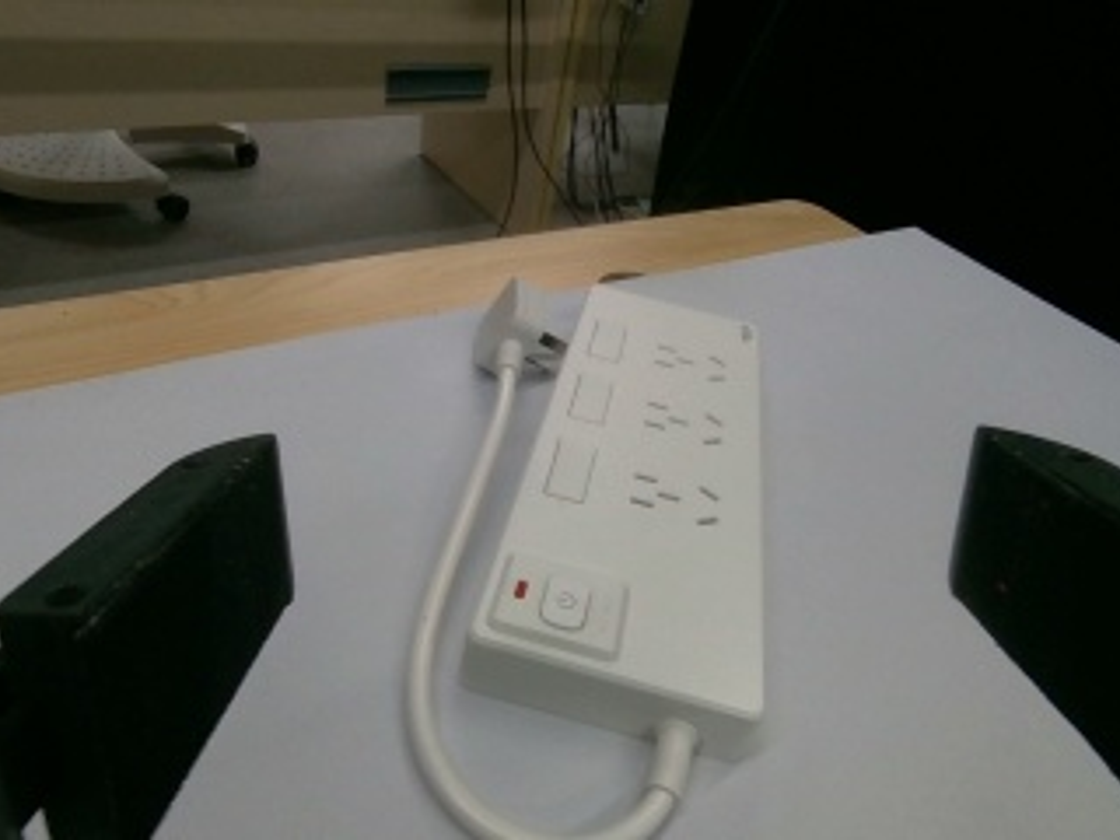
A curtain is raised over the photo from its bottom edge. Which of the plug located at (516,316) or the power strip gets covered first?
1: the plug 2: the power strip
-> 2: the power strip
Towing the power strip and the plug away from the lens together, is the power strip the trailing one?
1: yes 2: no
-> 1: yes
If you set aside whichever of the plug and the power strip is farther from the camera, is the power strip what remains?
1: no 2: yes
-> 2: yes
